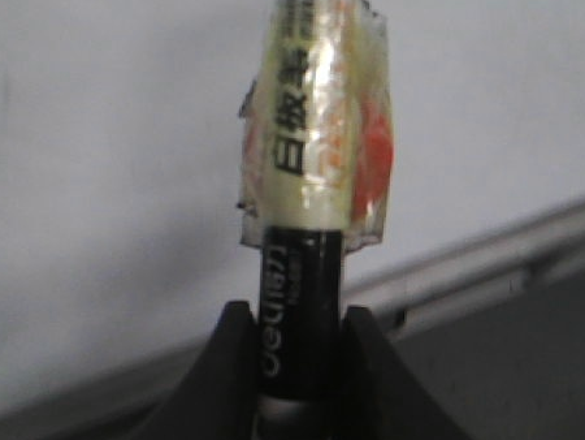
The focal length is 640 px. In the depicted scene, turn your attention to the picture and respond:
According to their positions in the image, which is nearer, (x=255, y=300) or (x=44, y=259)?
(x=44, y=259)

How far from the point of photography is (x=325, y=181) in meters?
0.106

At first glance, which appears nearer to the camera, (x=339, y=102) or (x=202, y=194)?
(x=339, y=102)

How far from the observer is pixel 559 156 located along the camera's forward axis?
256 millimetres

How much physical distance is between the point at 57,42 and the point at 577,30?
186mm

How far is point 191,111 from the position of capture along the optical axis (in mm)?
218

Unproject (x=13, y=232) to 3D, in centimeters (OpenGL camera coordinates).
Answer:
(-9.5, -0.4, -22.1)

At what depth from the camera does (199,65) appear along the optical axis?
0.214m

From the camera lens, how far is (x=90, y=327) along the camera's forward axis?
9.34 inches

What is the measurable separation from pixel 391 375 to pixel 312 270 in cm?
2.3

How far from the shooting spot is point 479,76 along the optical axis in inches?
9.29

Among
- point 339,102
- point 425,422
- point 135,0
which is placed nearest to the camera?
point 425,422

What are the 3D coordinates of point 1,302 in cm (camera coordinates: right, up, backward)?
(-10.0, -2.8, -22.7)

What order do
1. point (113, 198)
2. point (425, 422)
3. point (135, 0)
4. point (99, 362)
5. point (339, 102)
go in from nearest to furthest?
point (425, 422), point (339, 102), point (135, 0), point (113, 198), point (99, 362)

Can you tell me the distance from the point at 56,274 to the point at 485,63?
17.2 centimetres

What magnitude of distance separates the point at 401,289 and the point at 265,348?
6.51 inches

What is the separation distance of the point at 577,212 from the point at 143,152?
6.99 inches

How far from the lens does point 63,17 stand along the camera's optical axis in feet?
0.658

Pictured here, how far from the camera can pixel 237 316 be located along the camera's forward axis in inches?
4.22

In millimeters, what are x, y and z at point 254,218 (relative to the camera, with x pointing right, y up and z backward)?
(-7, 0, -112)

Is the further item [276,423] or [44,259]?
[44,259]

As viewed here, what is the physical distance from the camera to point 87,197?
222 mm

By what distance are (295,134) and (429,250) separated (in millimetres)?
166
